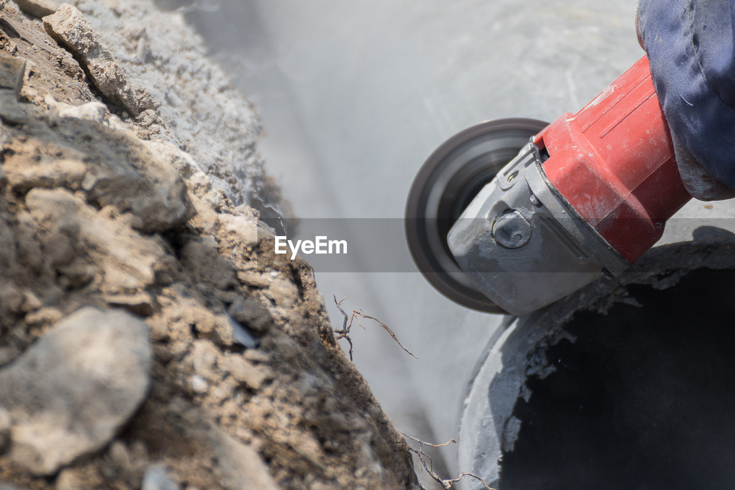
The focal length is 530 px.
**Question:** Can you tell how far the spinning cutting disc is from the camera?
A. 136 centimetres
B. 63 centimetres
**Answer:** B.

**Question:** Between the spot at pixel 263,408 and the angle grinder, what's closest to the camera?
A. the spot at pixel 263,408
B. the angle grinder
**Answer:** A.

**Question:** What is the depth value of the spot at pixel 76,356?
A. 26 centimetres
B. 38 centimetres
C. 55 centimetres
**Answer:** A.

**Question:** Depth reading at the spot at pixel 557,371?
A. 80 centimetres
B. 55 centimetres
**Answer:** B.

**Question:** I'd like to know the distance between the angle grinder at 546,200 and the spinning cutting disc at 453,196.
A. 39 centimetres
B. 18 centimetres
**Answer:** B.

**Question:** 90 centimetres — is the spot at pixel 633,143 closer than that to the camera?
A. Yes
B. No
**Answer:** A.

